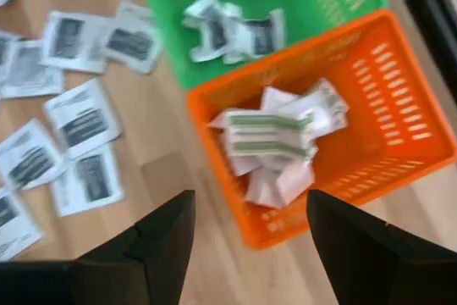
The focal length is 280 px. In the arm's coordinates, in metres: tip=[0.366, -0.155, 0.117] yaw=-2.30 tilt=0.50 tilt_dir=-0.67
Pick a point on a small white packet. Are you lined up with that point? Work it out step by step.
Small white packet: pixel (2, 230)
Where the gripper would land: (247, 196)
Error right in the picture: about -0.203 m
Error up in the picture: about -0.029 m
Picture right, in the arm's axes = (cos(yaw), sin(yaw)) = (cos(-2.30), sin(-2.30)) = (-0.666, -0.746)
Picture up, in the arm's axes = (-sin(yaw), cos(yaw)) = (0.746, -0.666)
Move = error right * picture right + error up * picture up = -0.203 * (-0.666, -0.746) + (-0.029) * (0.746, -0.666) = (0.114, 0.171) m
Target = tip + move = (0.366, -0.155) + (0.114, 0.171) = (0.480, 0.016) m
Length of the move = sqrt(0.114^2 + 0.171^2) = 0.206 m
Lined up (within 0.02 m)? 0.206 >= 0.02, so no
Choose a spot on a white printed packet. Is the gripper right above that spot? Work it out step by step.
White printed packet: pixel (25, 159)
Where the gripper would land: (247, 196)
Error right in the picture: about -0.187 m
Error up in the picture: about 0.030 m
Picture right, in the arm's axes = (cos(yaw), sin(yaw)) = (cos(-2.30), sin(-2.30)) = (-0.666, -0.746)
Picture up, in the arm's axes = (-sin(yaw), cos(yaw)) = (0.746, -0.666)
Move = error right * picture right + error up * picture up = -0.187 * (-0.666, -0.746) + 0.030 * (0.746, -0.666) = (0.147, 0.120) m
Target = tip + move = (0.366, -0.155) + (0.147, 0.120) = (0.513, -0.035) m
Length of the move = sqrt(0.147^2 + 0.120^2) = 0.190 m
Lined up (within 0.02 m)? 0.190 >= 0.02, so no
